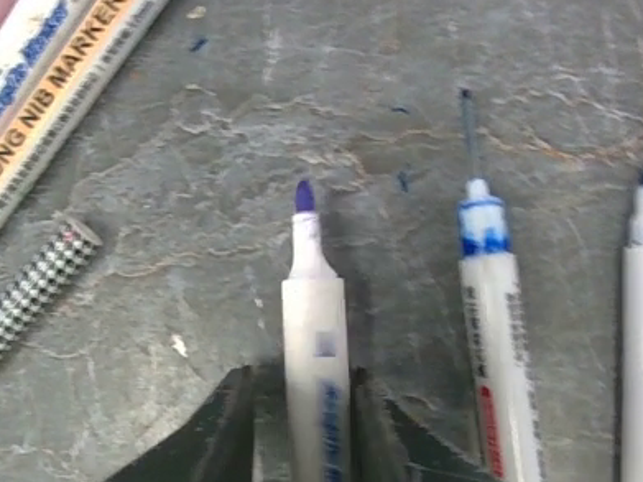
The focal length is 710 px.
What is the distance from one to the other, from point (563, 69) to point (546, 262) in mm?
41

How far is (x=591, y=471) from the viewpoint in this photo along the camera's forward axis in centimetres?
14.5

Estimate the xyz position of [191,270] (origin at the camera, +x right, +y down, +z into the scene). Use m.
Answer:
(-0.029, 0.007, 0.158)

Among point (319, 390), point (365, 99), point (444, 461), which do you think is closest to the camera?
point (444, 461)

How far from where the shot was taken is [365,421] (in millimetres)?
111

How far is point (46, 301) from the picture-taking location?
0.161 meters

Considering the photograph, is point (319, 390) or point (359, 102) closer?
point (319, 390)

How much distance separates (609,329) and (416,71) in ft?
0.224

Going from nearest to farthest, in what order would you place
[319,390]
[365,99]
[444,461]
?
[444,461] → [319,390] → [365,99]

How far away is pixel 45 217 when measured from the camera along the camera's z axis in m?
0.164

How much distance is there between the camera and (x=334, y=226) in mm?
156

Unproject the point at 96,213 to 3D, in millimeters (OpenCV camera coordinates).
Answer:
(-51, -6, 162)

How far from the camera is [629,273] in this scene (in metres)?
0.143

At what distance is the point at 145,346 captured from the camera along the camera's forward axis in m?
0.158

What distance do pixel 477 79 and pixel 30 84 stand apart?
0.318 feet

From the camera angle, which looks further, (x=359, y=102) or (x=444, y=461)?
(x=359, y=102)

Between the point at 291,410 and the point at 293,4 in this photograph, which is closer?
the point at 291,410

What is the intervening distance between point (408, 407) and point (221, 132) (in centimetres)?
7.3

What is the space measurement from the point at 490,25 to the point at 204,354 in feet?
0.310

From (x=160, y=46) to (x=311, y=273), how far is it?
0.066 metres

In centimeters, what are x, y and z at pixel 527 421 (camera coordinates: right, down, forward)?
(4.0, 3.6, 13.8)

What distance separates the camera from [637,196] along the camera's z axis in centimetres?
14.6

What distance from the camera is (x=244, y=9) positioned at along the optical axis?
16.3 centimetres
